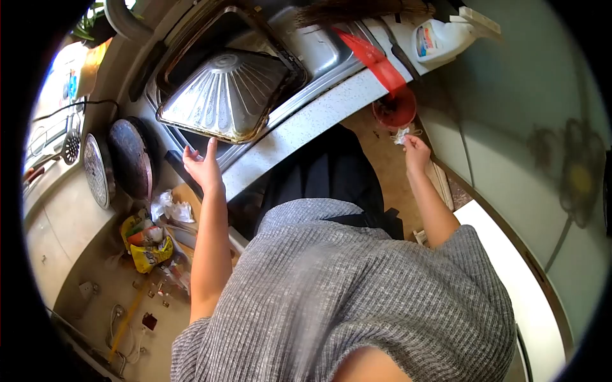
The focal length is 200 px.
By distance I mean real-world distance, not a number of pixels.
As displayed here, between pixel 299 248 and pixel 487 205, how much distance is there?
0.899m

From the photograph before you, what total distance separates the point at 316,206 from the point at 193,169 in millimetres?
267

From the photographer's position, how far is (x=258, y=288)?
0.192m

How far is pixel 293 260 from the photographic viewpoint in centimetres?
23.1

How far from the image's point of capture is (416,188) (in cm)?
41.1

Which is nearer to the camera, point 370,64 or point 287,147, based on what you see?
point 370,64

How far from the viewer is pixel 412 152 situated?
1.443 ft

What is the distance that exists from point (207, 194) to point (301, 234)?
21.3 centimetres

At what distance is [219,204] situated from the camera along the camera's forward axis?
0.341m

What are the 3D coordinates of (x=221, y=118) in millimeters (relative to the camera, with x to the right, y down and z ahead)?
(-224, -174, 375)

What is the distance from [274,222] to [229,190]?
24.3cm

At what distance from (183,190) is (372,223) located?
57.2 cm

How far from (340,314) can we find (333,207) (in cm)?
22.7

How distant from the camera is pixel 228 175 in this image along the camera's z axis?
50.5 centimetres

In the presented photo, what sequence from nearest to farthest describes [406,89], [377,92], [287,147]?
1. [377,92]
2. [287,147]
3. [406,89]

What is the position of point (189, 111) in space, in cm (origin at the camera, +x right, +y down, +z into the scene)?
(-31.5, -20.1, 35.7)

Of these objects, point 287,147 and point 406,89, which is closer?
point 287,147

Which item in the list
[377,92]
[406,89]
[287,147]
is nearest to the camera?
[377,92]

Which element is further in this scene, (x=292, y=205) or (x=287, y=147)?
(x=287, y=147)

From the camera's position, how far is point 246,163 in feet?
1.588

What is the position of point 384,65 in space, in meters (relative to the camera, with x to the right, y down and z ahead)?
(0.141, -0.291, 0.351)

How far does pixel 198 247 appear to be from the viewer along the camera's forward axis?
292mm

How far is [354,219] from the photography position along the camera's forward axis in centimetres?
35.3
